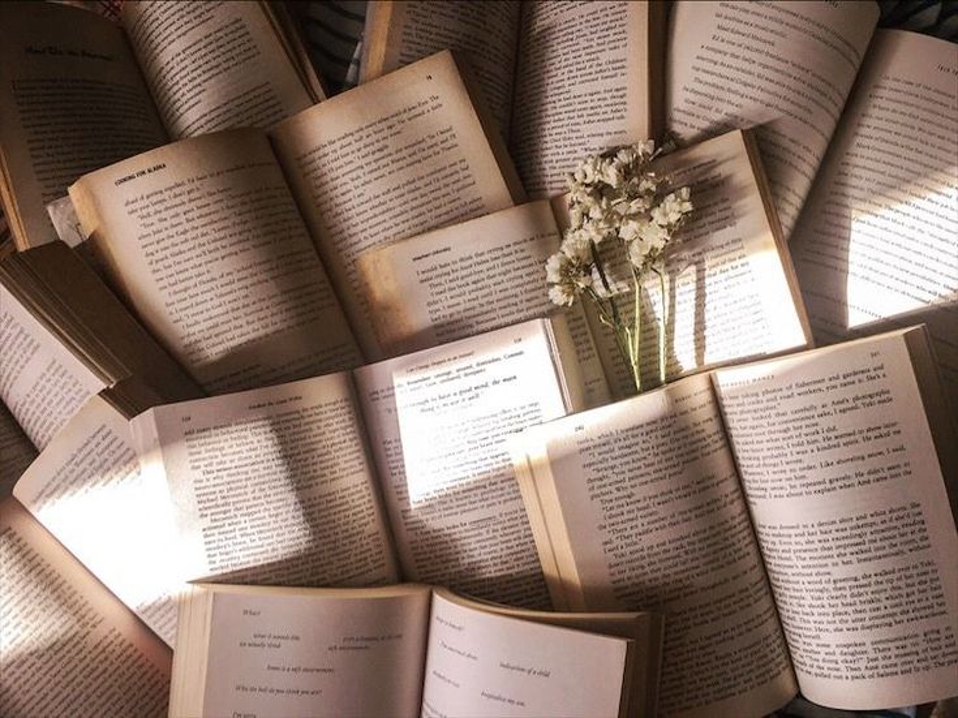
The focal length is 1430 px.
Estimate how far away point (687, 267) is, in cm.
86.6
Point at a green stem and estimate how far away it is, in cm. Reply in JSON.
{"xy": [638, 330], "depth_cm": 85.9}
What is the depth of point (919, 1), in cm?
88.8
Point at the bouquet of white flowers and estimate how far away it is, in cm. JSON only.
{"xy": [627, 222], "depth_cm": 83.8}
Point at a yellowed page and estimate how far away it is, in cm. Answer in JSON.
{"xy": [389, 170], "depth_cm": 88.7}
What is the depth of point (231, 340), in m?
0.872
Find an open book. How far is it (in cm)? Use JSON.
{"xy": [370, 468], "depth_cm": 88.4}
